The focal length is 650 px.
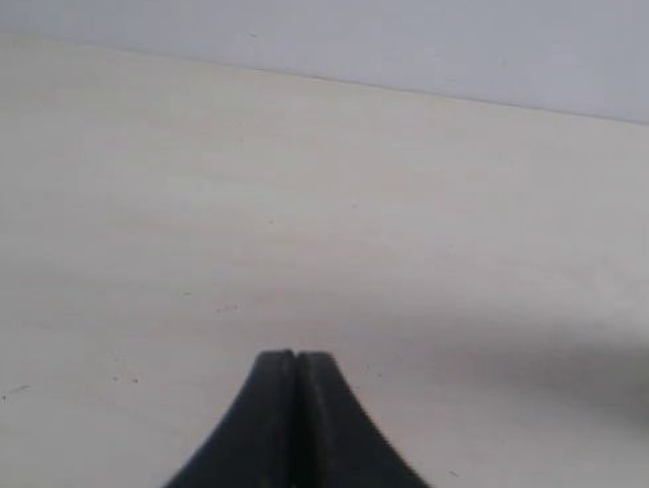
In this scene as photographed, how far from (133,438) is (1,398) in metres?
0.066

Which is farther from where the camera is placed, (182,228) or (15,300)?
(182,228)

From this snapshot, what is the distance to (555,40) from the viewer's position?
647 millimetres

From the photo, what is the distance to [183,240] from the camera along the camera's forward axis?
1.380ft

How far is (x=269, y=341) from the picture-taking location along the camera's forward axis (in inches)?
14.33

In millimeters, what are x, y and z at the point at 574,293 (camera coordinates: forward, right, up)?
(448, 167, -33)

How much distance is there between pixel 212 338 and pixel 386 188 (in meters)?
0.213

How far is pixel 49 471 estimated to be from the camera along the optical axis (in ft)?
0.925

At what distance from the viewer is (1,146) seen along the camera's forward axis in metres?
0.469

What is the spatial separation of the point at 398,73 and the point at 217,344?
0.407m

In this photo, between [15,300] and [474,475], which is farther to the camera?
[15,300]

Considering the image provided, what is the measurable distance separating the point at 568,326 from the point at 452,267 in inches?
3.15

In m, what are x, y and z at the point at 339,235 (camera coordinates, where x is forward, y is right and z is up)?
(0.455, 0.011, 0.006)

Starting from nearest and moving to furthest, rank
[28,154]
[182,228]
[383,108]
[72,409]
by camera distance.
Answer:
[72,409] → [182,228] → [28,154] → [383,108]

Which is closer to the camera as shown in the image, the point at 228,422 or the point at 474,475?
the point at 228,422

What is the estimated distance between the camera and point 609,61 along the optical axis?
0.663 meters

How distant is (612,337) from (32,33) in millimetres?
576

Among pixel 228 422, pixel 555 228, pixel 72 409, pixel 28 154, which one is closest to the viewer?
pixel 228 422

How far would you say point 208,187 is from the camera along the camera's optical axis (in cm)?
47.3

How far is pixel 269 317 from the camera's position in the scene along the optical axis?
1.243 feet

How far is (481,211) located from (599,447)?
209 millimetres

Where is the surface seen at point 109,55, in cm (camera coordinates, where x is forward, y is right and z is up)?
(62.4, -21.0, 18.4)

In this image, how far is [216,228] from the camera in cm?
43.6
